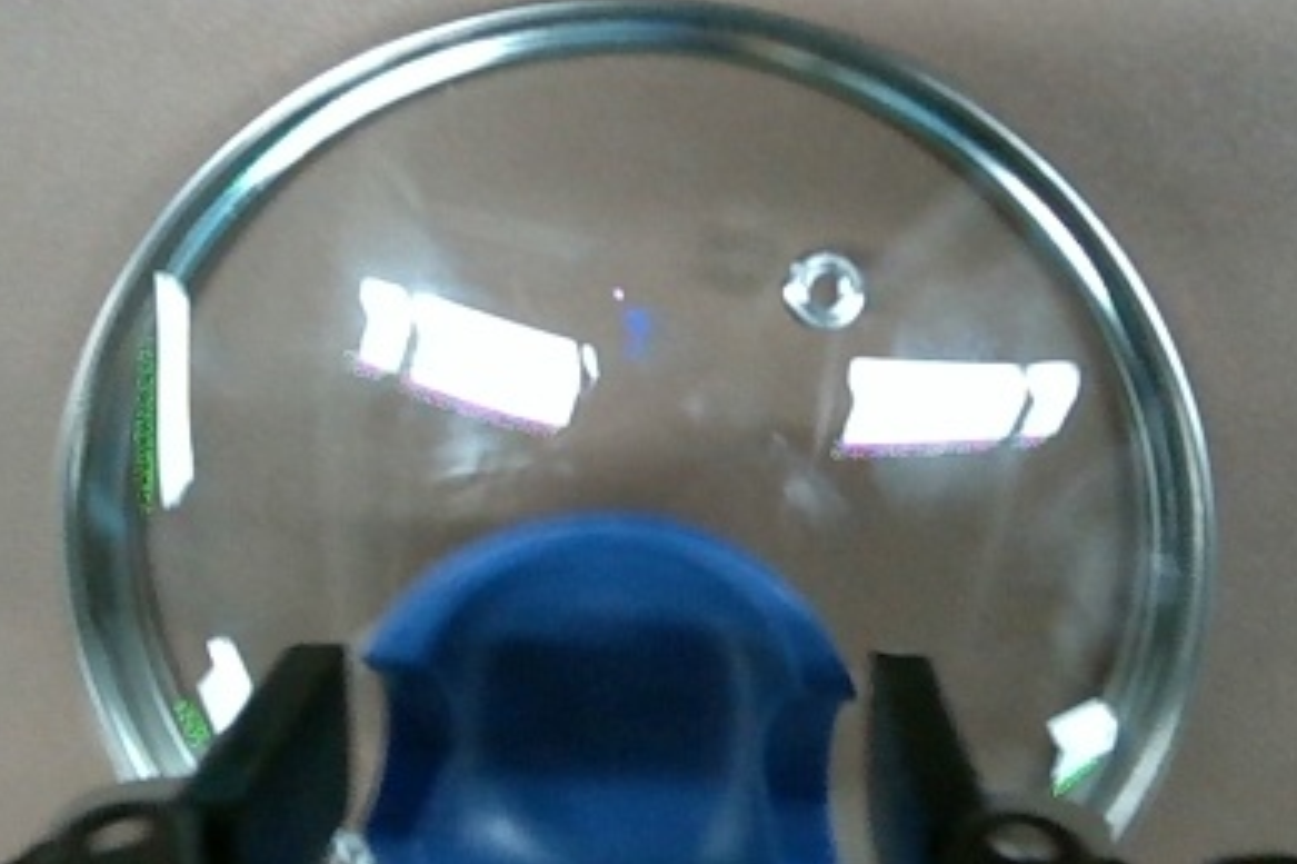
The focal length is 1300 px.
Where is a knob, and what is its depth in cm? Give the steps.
Pixel: (611, 792)
Opposite edges: (385, 753), (831, 753)
Span in pixels = 831 − 385 = 446 px
True span ≈ 5.2 cm
Depth = focal length × true span ÷ span in pixels = 1300 × 5.2 ÷ 446 = 15.2 cm
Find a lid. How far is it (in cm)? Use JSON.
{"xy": [611, 225], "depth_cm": 19.1}
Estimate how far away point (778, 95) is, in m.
0.186
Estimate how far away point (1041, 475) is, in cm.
19.9
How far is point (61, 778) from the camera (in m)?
0.214
